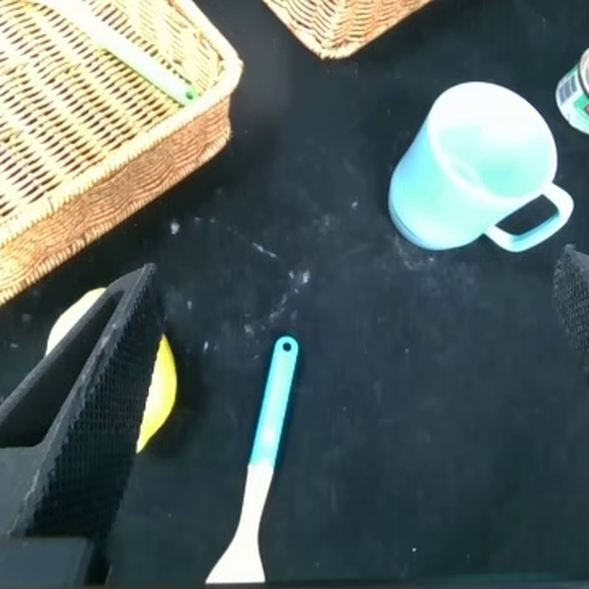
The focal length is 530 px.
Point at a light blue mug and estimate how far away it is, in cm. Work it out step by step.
Position in the image: (444, 197)
Edges: (398, 164), (555, 168)
Size in the image = √((555 − 398)² + (168 − 164)²) = 157 px
Real size ≈ 9.3 cm
Depth = focal length × real size ÷ size in the image = 530 × 9.3 ÷ 157 = 31.4 cm
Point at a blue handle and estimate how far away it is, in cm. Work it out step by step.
Position in the image: (283, 360)
Edges: (262, 464), (288, 337)
Size in the image = √((288 − 262)² + (464 − 337)²) = 130 px
Real size ≈ 7.5 cm
Depth = focal length × real size ÷ size in the image = 530 × 7.5 ÷ 130 = 30.6 cm
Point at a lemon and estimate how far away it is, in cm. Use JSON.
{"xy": [167, 398], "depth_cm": 27.7}
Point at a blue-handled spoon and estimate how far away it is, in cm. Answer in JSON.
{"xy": [244, 553], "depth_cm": 29.5}
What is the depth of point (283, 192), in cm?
36.9
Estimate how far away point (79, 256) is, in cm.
32.6
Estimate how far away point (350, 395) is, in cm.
33.7
